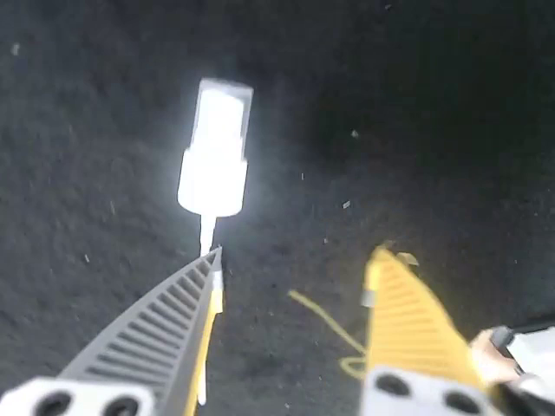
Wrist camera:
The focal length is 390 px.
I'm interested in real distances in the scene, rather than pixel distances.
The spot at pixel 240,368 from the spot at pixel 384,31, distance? About 6.5 inches
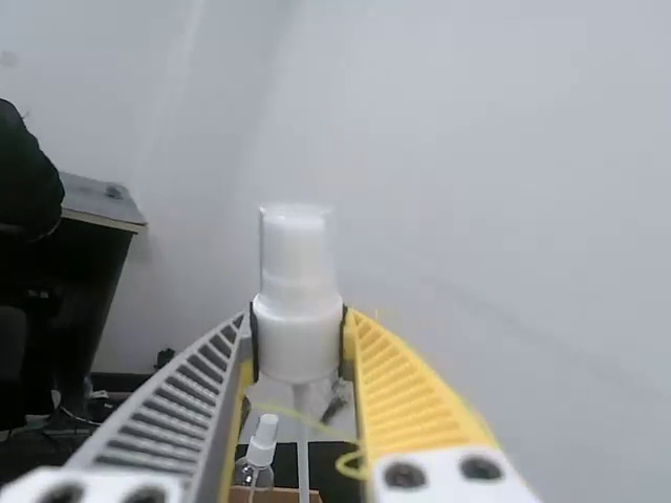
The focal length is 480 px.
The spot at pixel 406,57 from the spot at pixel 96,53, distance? About 32.7 inches
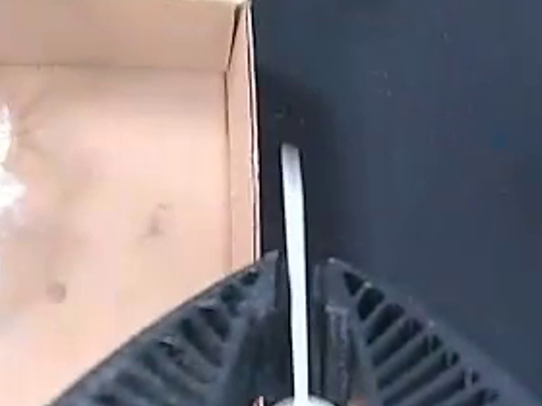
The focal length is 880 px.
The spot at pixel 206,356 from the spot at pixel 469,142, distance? About 7.3 inches
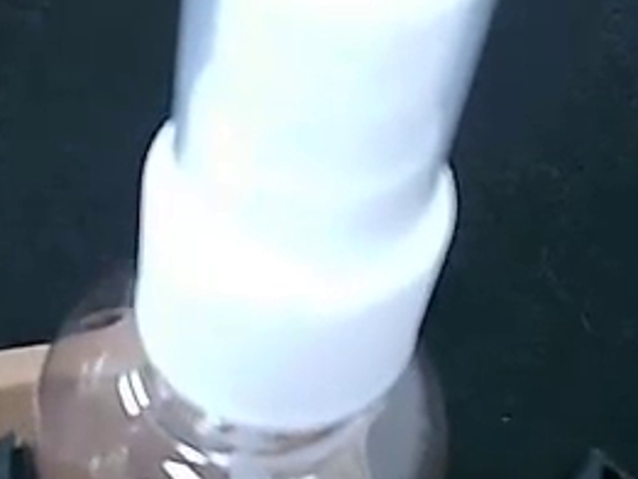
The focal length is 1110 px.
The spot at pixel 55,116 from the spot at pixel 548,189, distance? About 3.7 inches
